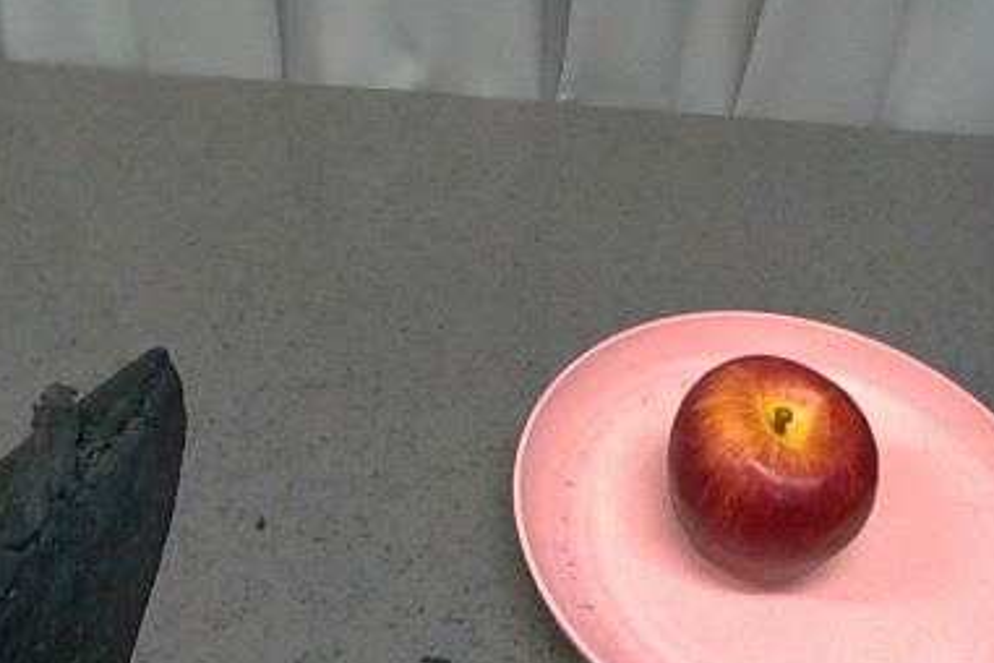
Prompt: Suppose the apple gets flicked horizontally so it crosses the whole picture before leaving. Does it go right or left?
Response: left

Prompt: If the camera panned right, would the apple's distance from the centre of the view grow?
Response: no

